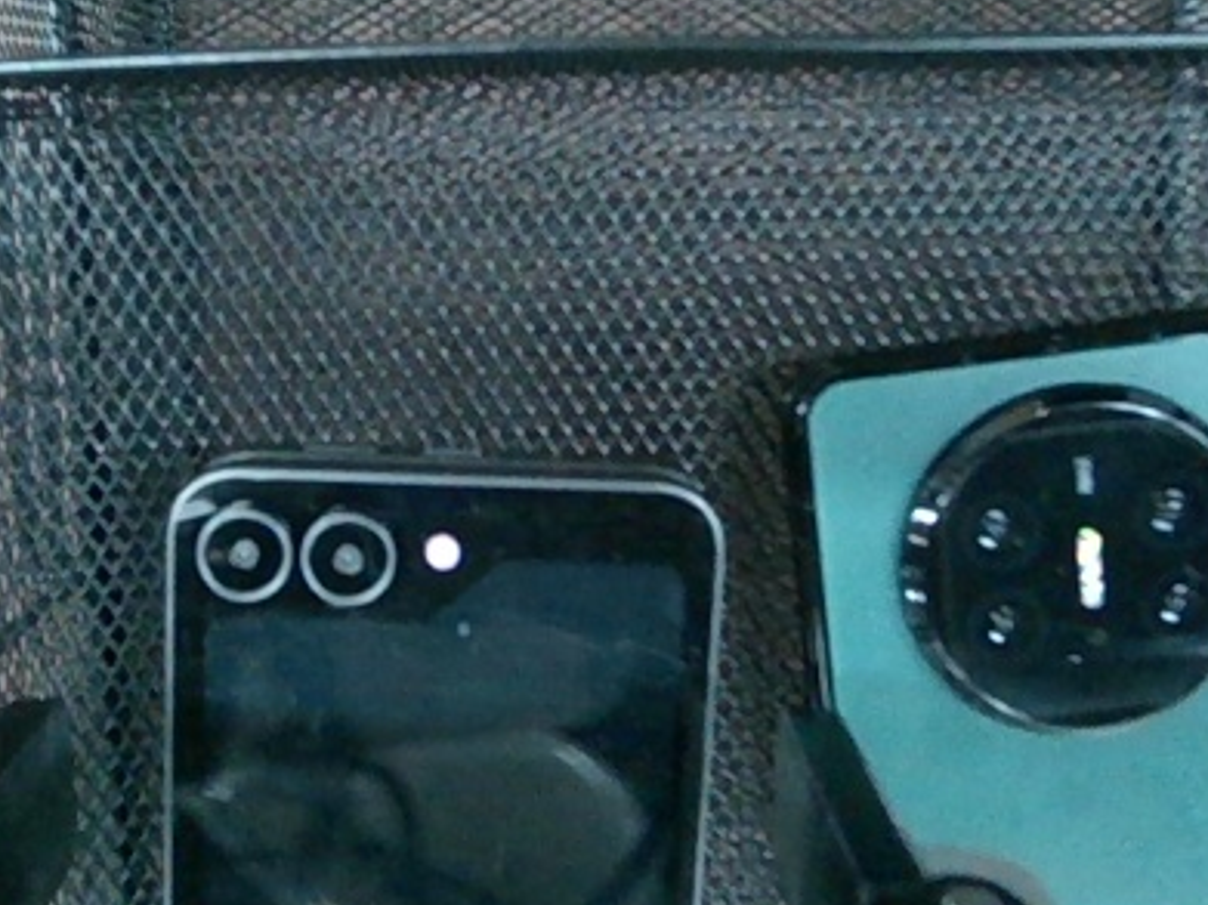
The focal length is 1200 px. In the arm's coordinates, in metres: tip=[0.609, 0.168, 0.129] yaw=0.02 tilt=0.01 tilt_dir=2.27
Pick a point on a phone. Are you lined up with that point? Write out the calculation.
Phone: pixel (440, 665)
Spot straight below the gripper: (435, 736)
Offset right in the image ≈ 0.001 m
Offset up in the image ≈ 0.012 m
Image right, in the arm's axes = (cos(yaw), sin(yaw)) = (cos(0.02), sin(0.02)) = (1.000, 0.020)
Image up, in the arm's axes = (-sin(yaw), cos(yaw)) = (-0.020, 1.000)
Move = offset right * image right + offset up * image up = 0.001 * (1.000, 0.020) + 0.012 * (-0.020, 1.000) = (0.001, 0.012) m
New position = tip + move = (0.609, 0.168) + (0.001, 0.012) = (0.610, 0.180) m
Distance to move = sqrt(0.001^2 + 0.012^2) = 0.012 m
Lined up (within 0.02 m)? 0.012 < 0.02, so yes
